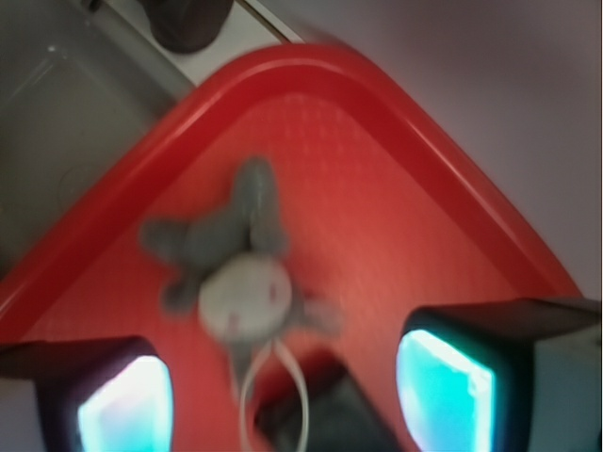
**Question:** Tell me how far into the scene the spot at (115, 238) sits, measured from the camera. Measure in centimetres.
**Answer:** 13.5 cm

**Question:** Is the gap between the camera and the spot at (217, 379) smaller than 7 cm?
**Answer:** no

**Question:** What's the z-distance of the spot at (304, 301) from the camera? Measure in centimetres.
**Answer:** 13.5 cm

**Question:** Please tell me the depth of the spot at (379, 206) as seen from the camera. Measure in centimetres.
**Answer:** 14.6 cm

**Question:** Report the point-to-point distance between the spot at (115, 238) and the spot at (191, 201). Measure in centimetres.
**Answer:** 3.7 cm

